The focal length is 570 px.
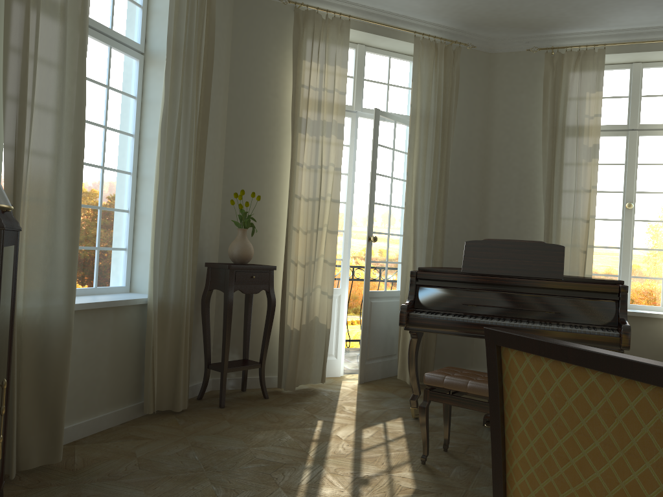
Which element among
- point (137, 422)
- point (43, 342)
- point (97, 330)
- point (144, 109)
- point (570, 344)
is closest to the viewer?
point (570, 344)

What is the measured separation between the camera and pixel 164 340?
4.14m

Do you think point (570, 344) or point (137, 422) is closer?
point (570, 344)

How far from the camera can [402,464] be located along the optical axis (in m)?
3.50

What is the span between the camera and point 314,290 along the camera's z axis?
5.26 metres

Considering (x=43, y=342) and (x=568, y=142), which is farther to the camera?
(x=568, y=142)

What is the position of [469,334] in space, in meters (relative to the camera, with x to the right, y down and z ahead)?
(0.97, 0.60, 4.04)

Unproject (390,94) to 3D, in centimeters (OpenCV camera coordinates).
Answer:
(62, -162, 603)

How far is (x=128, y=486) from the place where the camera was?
2.95m

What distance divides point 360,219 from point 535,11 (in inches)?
326

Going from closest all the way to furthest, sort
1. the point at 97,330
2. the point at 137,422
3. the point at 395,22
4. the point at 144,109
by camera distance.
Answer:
the point at 97,330
the point at 137,422
the point at 144,109
the point at 395,22

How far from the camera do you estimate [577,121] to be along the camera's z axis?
18.5 ft

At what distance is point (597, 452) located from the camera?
1.27 meters

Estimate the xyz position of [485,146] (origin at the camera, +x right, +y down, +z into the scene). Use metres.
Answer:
(1.65, -1.09, 6.14)

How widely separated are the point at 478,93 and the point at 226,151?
282 cm

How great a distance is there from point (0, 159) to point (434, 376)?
2706 mm

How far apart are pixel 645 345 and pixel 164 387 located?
4467 mm

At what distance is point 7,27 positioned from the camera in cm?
282

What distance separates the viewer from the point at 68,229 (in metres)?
3.14

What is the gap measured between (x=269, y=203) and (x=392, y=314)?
5.88 ft

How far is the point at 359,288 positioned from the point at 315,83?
28.3 feet

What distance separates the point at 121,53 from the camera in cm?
423

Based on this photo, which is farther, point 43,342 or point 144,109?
point 144,109
